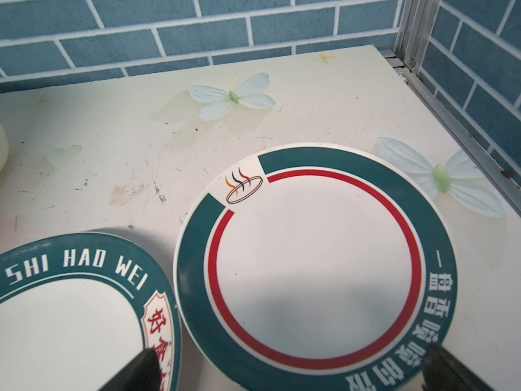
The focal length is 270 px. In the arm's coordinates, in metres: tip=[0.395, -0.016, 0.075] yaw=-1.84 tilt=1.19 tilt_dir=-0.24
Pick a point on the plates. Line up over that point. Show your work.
Plates: at (310, 287)
Going straight down, the gripper lands at: (289, 385)
Error right in the picture ≈ 0.015 m
Error up in the picture ≈ 0.055 m
Picture right, in the arm's axes = (cos(yaw), sin(yaw)) = (cos(-1.84), sin(-1.84)) = (-0.266, -0.964)
Picture up, in the arm's axes = (-sin(yaw), cos(yaw)) = (0.964, -0.266)
Move = error right · picture right + error up · picture up = 0.015 · (-0.266, -0.964) + 0.055 · (0.964, -0.266) = (0.049, -0.029) m
Goal = tip + move = (0.395, -0.016) + (0.049, -0.029) = (0.444, -0.045) m
Length of the move = √(0.049² + (-0.029)²) = 0.057 m
Lined up to begin with (within 0.02 m)? 0.057 ≥ 0.02, so no
